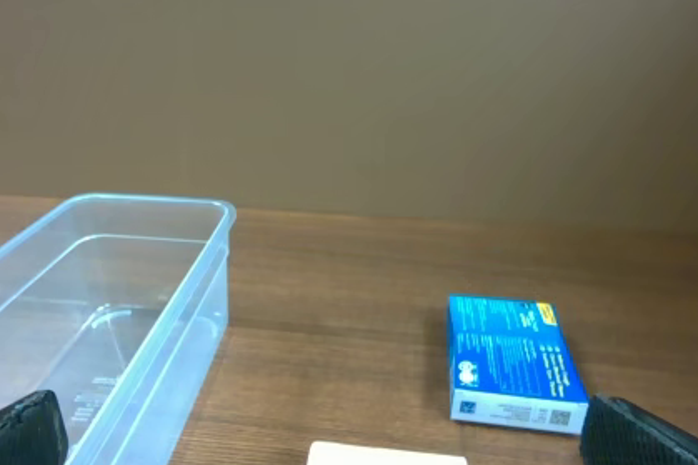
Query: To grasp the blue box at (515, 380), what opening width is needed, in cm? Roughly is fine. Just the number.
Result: 8
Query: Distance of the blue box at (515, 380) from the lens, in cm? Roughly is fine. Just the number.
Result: 34
